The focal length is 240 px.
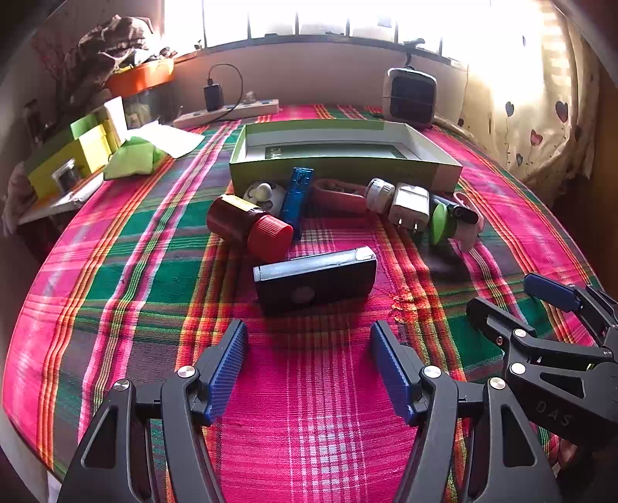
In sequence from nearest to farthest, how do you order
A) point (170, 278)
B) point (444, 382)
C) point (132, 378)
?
point (444, 382), point (132, 378), point (170, 278)

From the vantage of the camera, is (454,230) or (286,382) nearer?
(286,382)

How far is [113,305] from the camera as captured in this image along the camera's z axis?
13.0 centimetres

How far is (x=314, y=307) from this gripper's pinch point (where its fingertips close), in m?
0.012

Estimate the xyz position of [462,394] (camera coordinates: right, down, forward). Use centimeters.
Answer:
(5.4, 4.6, 6.1)

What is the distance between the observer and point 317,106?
53.2 centimetres

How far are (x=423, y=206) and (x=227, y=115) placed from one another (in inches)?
18.99

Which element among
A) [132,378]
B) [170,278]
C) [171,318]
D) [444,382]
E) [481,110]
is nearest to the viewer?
[444,382]

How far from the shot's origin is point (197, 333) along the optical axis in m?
0.122

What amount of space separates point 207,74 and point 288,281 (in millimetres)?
746

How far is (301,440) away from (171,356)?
0.083 metres

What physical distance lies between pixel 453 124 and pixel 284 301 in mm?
663

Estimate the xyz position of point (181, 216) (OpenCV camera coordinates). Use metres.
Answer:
(-0.119, -0.044, 0.198)

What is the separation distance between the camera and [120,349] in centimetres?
10.9

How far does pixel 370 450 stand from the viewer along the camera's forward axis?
0.082 metres

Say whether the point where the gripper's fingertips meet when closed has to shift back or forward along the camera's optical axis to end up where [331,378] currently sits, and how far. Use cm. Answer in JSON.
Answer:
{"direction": "back", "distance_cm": 2.3}

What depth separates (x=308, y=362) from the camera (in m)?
0.114

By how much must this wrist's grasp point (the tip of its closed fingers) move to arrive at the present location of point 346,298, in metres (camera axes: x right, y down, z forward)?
(0.023, -0.014, 0.007)

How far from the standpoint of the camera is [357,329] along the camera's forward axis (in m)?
0.126

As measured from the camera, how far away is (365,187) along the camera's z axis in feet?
0.643

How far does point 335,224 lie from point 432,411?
6.02 inches

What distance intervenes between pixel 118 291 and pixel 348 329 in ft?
0.557

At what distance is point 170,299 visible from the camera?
0.138 meters

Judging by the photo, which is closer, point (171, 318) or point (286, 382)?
point (286, 382)

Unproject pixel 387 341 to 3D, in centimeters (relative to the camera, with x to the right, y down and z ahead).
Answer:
(3.4, 3.4, 9.6)

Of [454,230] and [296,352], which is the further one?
[454,230]

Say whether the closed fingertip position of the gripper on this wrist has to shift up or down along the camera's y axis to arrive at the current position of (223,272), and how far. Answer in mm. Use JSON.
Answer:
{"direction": "up", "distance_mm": 29}
